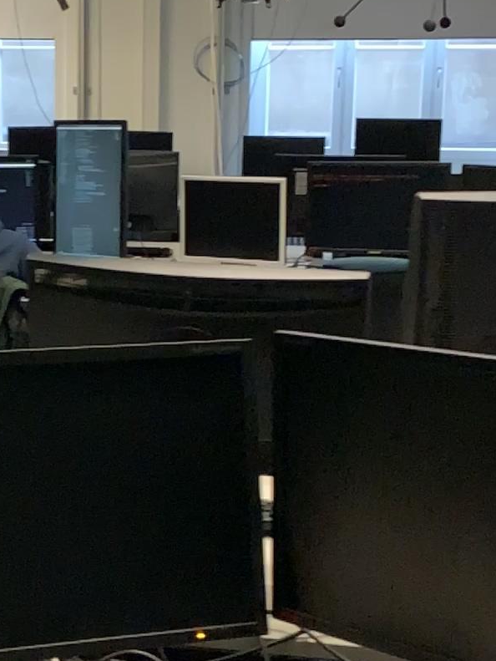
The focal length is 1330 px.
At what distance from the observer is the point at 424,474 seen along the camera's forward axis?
153 cm

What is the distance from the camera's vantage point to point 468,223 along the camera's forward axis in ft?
6.80

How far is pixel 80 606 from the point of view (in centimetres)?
156

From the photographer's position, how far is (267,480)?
167 centimetres

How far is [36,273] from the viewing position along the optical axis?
2188 mm

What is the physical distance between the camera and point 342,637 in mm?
1633
